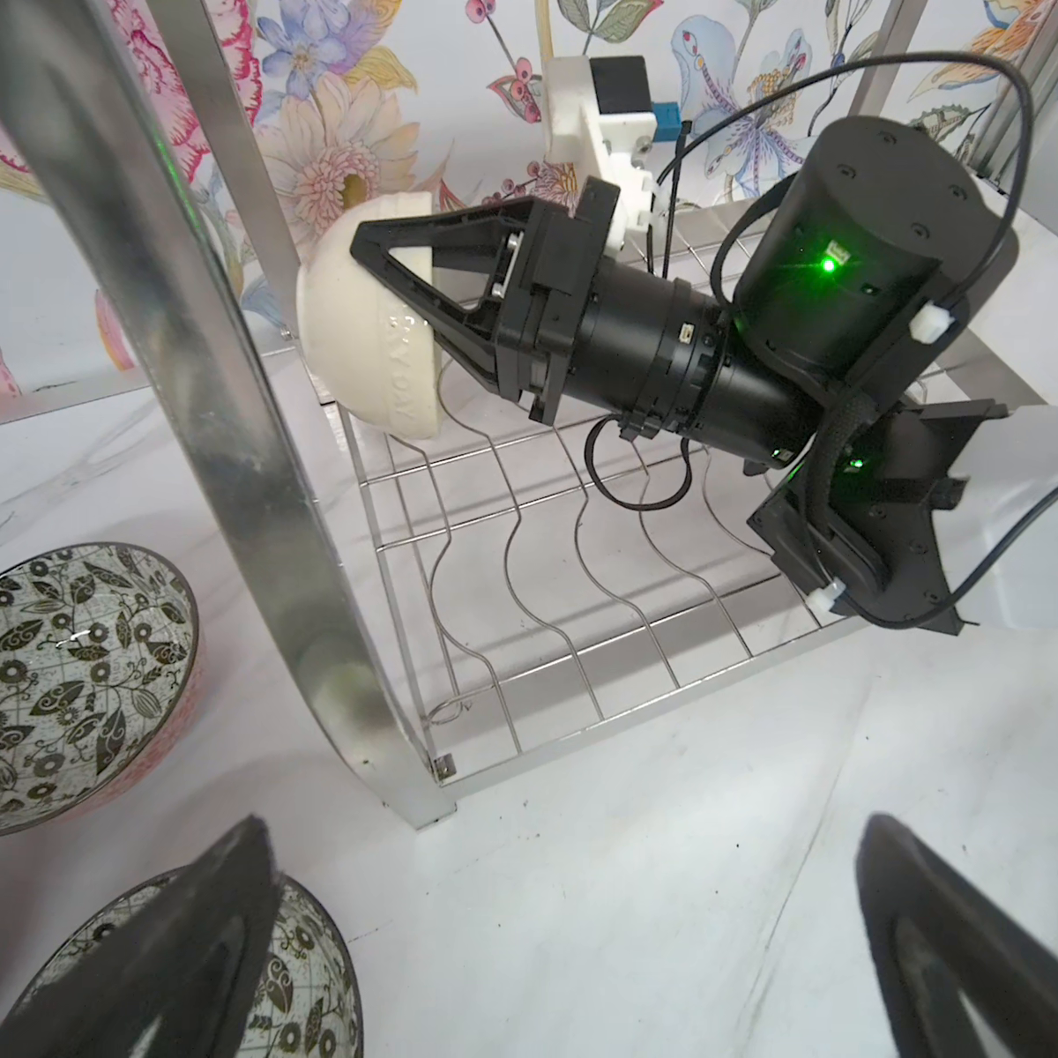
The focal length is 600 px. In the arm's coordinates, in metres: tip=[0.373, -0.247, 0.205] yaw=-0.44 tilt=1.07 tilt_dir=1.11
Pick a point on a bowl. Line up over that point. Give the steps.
Bowl: pixel (39, 703)
Going straight down, the gripper lands at: (548, 921)
Offset right in the picture ≈ -0.241 m
Offset up in the picture ≈ 0.082 m
Picture right, in the arm's axes = (cos(yaw), sin(yaw)) = (cos(-0.44), sin(-0.44)) = (0.905, -0.426)
Picture up, in the arm's axes = (-sin(yaw), cos(yaw)) = (0.426, 0.905)
Move = offset right × picture right + offset up × picture up = -0.241 × (0.905, -0.426) + 0.082 × (0.426, 0.905) = (-0.183, 0.177) m
Goal = tip + move = (0.373, -0.247) + (-0.183, 0.177) = (0.190, -0.070) m
Distance to move = √((-0.183)² + 0.177²) = 0.255 m
Lined up already (within 0.02 m)? 0.255 ≥ 0.02, so no
